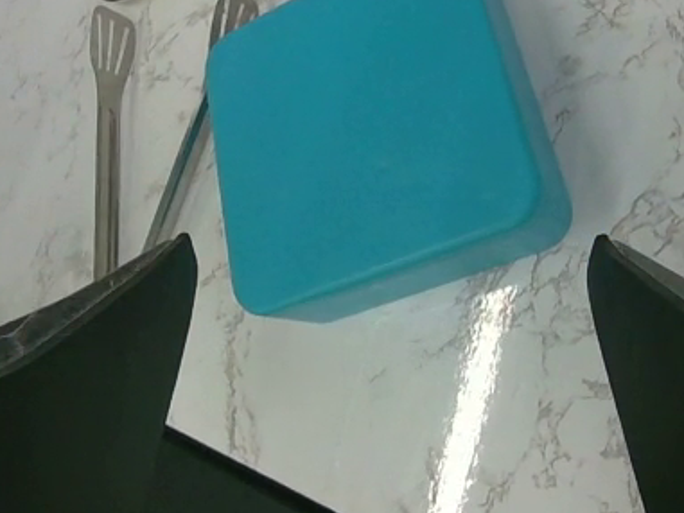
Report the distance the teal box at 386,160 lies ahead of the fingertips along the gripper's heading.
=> 15.5 centimetres
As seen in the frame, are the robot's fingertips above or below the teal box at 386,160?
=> below
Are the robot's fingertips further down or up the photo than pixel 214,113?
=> down
